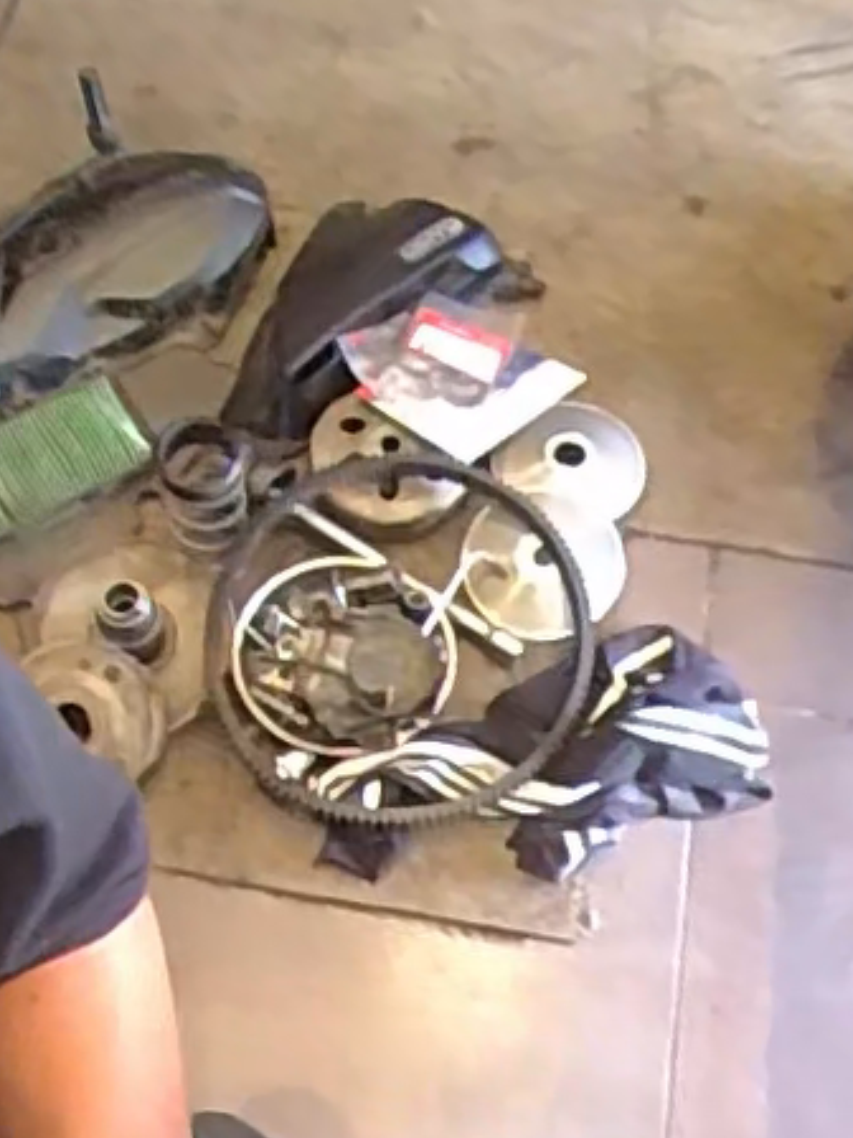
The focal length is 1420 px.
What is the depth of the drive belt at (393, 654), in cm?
100.8
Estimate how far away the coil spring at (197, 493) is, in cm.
102.6
